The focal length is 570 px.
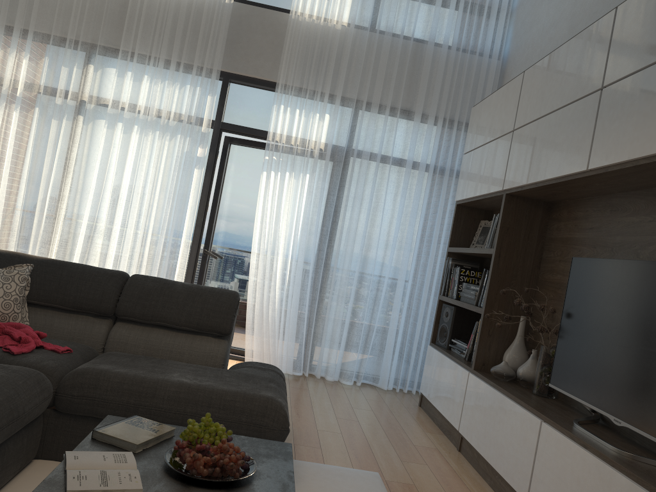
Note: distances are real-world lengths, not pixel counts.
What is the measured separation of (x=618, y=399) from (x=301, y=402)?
223 centimetres

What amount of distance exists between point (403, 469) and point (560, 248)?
160 centimetres

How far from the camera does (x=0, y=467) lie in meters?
2.03

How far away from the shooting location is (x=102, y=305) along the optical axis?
3100 millimetres

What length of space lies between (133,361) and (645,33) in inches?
107

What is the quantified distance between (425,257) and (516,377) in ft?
5.78

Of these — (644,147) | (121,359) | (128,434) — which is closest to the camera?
(128,434)

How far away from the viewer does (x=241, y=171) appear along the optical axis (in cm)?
527

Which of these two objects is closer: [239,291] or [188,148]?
[188,148]

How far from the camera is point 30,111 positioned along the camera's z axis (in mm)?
4698

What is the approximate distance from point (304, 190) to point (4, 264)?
246cm

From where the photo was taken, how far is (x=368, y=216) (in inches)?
194

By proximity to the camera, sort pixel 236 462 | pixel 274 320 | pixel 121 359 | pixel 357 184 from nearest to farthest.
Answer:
pixel 236 462
pixel 121 359
pixel 274 320
pixel 357 184

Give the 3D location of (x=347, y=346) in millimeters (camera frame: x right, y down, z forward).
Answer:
(169, 868, 4921)

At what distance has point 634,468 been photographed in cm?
205

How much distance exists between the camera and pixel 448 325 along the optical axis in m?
4.41

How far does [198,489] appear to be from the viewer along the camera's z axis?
1.66 metres

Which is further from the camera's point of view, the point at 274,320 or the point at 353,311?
the point at 353,311

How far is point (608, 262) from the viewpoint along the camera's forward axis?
2686 mm

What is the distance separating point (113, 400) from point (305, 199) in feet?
9.26

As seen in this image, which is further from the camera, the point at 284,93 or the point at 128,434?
the point at 284,93

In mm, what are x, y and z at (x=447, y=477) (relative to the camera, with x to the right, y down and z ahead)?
(655, 1269, 3114)

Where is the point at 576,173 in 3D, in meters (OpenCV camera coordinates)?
(1.22, -0.35, 2.78)
